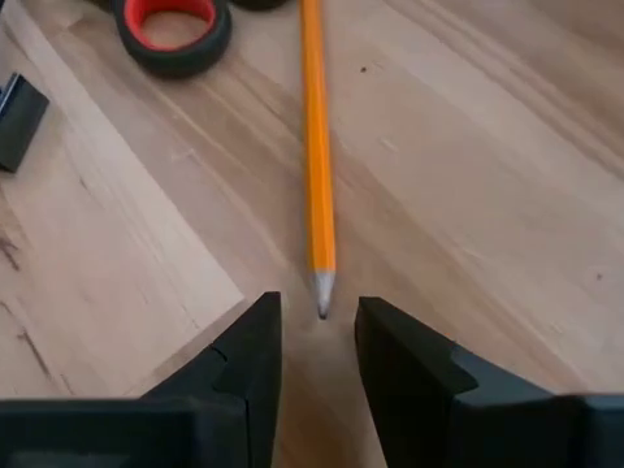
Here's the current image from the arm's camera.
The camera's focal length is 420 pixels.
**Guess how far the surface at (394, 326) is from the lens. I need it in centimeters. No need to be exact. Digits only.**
8

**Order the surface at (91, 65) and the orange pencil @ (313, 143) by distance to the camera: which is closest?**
orange pencil @ (313, 143)

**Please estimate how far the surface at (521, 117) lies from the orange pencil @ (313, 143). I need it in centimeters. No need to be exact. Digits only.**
6

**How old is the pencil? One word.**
Unknown

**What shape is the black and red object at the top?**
It is shaped like a rounded ring.

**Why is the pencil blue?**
It's orange, not blue.

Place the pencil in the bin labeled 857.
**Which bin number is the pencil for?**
Bin 857

